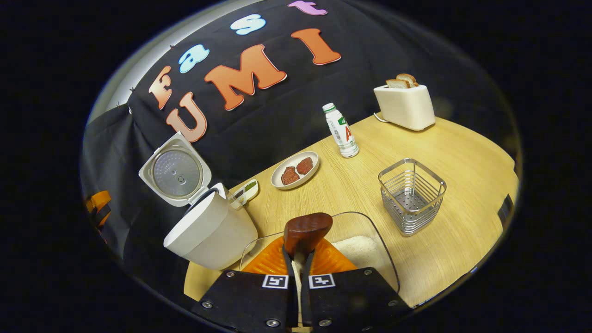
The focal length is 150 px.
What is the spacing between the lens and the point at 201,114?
0.658m

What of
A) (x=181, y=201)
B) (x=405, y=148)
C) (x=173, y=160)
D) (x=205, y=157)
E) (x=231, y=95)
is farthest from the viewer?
(x=205, y=157)

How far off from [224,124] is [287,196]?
57.9 centimetres

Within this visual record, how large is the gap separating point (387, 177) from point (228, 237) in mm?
391

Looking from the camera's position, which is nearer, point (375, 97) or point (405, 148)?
point (405, 148)

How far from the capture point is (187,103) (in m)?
0.604

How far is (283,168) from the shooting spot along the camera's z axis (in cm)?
61.3

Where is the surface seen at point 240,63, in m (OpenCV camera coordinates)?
(-0.282, -0.608, 0.518)

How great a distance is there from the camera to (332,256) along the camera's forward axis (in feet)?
0.287

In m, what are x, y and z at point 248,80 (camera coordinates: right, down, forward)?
(-0.241, -0.500, 0.581)

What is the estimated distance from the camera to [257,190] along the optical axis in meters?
0.586

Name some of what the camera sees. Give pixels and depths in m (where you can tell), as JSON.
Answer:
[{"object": "wire chopstick holder", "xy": [411, 194]}, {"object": "small divided dish", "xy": [245, 190], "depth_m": 0.648}, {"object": "wooden table", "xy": [462, 152]}, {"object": "small bottle", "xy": [341, 131], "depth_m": 0.406}, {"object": "wooden spoon", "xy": [307, 230], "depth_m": 0.080}, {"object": "cooker", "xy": [210, 231], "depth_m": 0.244}]

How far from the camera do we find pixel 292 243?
0.285 feet

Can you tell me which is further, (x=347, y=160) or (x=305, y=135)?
(x=305, y=135)

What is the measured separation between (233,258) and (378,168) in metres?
0.450

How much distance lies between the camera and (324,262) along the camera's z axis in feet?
0.272

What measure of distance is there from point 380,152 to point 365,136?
14.8 centimetres

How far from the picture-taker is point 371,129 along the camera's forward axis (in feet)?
1.736
